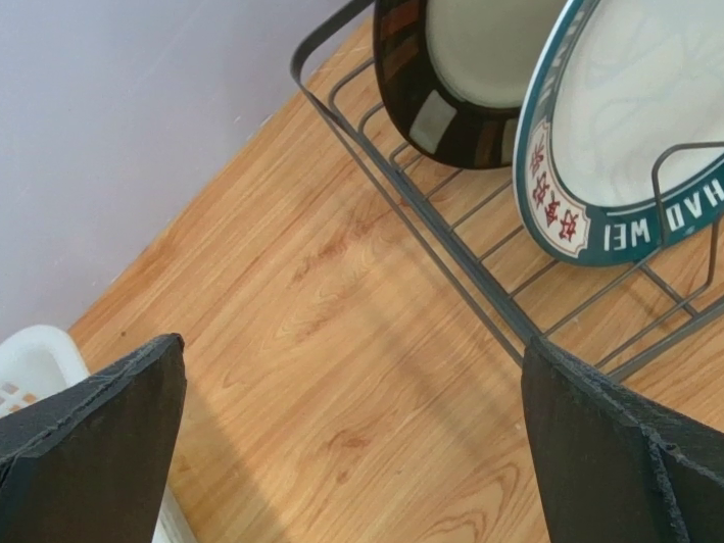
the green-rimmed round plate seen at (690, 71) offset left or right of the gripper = Right 14.1 centimetres.
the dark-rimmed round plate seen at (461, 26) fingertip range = 21.6 centimetres.
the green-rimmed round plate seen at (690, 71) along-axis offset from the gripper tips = 16.5 centimetres.
